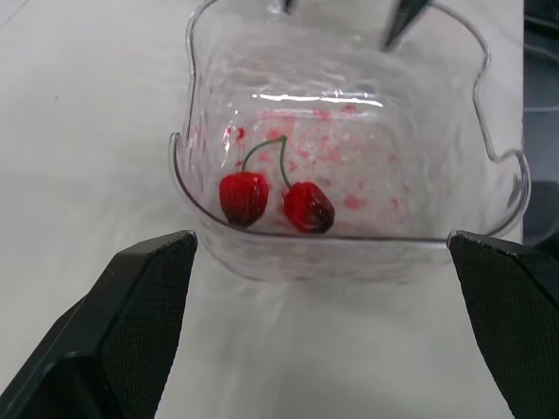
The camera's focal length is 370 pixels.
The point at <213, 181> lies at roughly two hundred twenty-six millimetres from the camera.
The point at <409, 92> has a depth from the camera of two hundred seventy-six millimetres.
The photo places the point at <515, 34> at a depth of three hundred twenty-two millimetres.
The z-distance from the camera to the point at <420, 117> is two hundred sixty-five millimetres.
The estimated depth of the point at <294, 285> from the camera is two hundred millimetres.
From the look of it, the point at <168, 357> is seventy-nine millimetres from the camera.
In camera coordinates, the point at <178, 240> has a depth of ninety-one millimetres.
